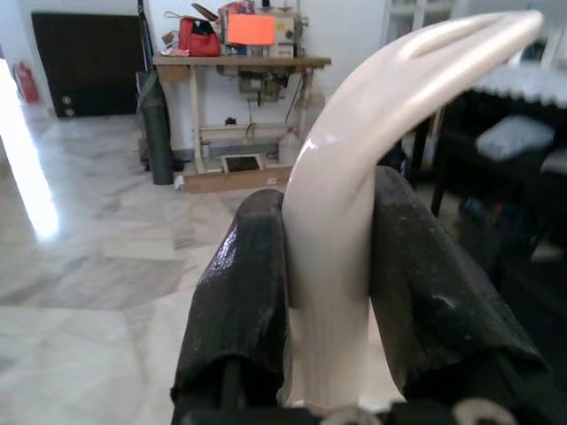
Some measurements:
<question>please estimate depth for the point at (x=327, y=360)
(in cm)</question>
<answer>8.9 centimeters</answer>
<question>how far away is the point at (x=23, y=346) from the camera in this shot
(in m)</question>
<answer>1.032 meters</answer>
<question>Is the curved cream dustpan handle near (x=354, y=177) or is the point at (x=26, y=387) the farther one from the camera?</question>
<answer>the point at (x=26, y=387)</answer>
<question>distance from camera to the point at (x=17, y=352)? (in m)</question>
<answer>1.014 meters</answer>
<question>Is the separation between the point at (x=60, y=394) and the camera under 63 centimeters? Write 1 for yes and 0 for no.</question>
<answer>0</answer>
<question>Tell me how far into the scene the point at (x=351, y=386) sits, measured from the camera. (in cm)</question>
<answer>10.8 centimeters</answer>
